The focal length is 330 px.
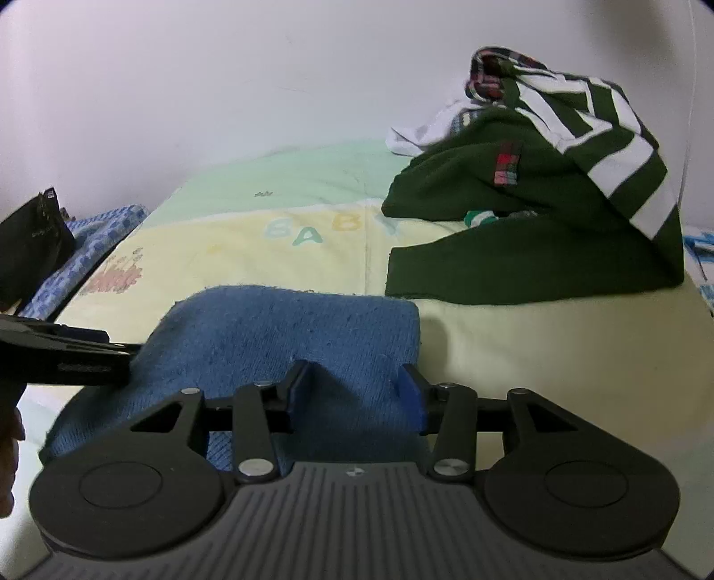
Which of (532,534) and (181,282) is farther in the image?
(181,282)

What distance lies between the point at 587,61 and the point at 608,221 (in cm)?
38.2

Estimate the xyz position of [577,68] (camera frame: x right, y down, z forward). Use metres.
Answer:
(0.383, -0.386, 0.390)

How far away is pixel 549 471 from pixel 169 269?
0.403 metres

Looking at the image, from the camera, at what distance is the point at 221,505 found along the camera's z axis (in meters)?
0.044

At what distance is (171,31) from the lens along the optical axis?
0.406 metres

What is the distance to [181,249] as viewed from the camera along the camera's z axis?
38.1 centimetres

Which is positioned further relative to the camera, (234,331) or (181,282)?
(181,282)

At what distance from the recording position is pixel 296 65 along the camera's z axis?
466 millimetres

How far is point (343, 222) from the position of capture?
36.4 cm

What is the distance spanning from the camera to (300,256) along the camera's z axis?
32.9 centimetres

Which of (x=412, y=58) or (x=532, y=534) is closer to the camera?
(x=532, y=534)

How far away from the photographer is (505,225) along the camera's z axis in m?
0.282

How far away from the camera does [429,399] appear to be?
9.0 cm

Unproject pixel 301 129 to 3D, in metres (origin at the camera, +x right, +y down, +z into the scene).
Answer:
(-0.102, -0.286, 0.547)

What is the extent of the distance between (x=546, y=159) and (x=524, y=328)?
0.180 m

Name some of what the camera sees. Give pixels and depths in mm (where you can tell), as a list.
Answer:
- black bag (31, 241)
- folded blue knitted garment (286, 339)
- sheet (250, 250): 352 mm
- blue-patterned cloth (85, 254): 471 mm

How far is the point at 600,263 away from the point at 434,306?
165 millimetres
